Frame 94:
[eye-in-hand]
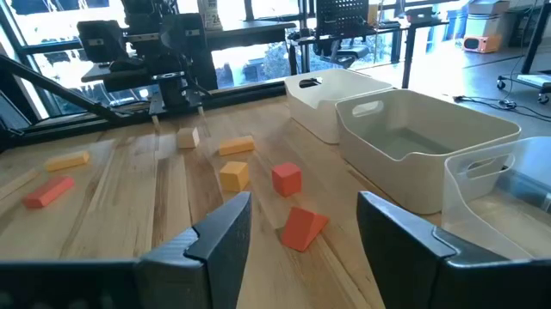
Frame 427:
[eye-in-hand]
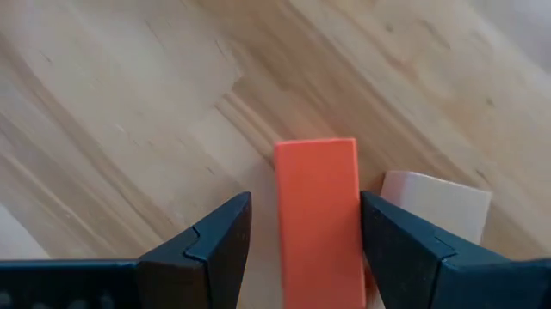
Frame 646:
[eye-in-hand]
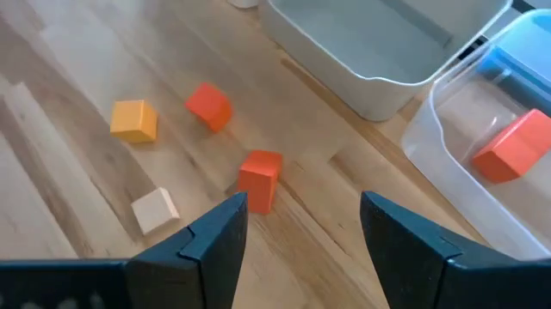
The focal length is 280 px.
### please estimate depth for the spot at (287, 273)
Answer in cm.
23cm

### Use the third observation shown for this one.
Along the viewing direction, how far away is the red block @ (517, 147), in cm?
23cm

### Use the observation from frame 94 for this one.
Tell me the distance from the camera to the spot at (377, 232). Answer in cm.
9cm

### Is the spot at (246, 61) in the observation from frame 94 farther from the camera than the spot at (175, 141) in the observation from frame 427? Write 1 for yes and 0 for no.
1

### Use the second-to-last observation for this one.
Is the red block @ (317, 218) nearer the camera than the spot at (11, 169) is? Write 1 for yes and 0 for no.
1

